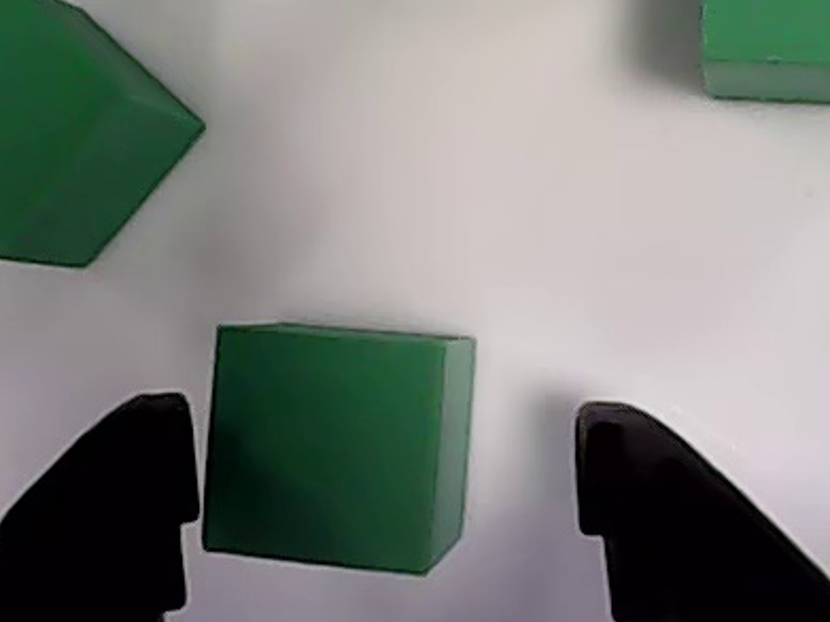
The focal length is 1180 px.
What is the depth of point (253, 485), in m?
0.103
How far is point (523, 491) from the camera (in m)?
0.116
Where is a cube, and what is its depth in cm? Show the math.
Location: (338, 429)
Edges: (329, 562), (347, 331)
Span in the image = √((347 − 329)² + (562 − 331)²) = 232 px
Real span ≈ 2.1 cm
Depth = focal length × real span ÷ span in the image = 1180 × 2.1 ÷ 232 = 10.7 cm
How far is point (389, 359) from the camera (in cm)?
10.3
